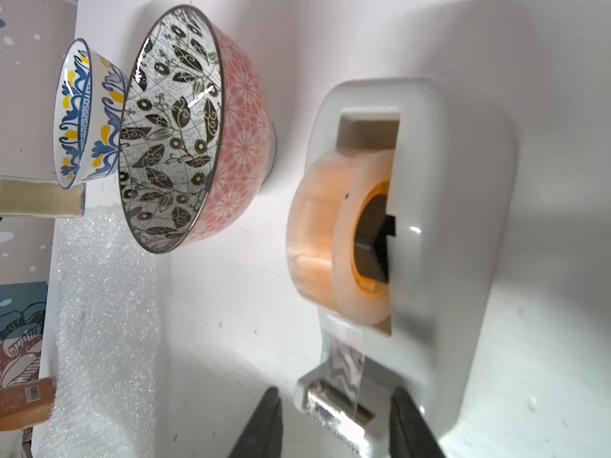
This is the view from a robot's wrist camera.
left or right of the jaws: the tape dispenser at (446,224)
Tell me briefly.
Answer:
Horizontally, the tape dispenser at (446,224) is offset from the gripper to the right.
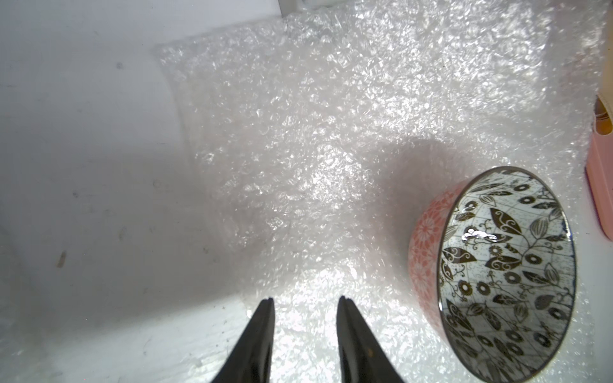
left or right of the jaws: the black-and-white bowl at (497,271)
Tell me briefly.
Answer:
Horizontally, the black-and-white bowl at (497,271) is offset from the gripper to the right.
